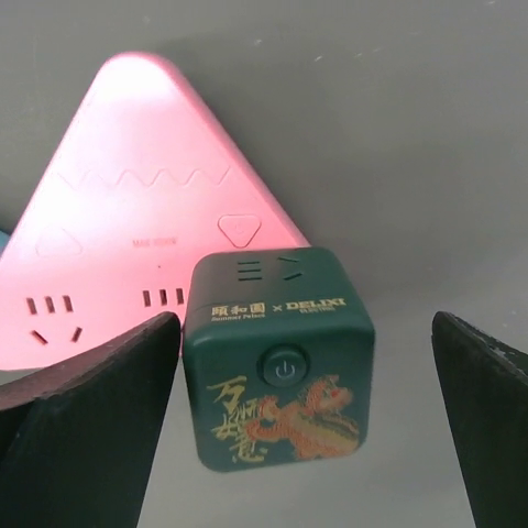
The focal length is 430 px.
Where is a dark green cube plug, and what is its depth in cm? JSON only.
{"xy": [278, 343], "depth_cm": 12.2}
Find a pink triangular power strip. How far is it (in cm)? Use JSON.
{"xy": [146, 189], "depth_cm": 15.2}
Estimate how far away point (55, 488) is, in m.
0.078
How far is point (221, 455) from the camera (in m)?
0.136
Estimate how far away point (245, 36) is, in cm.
18.5
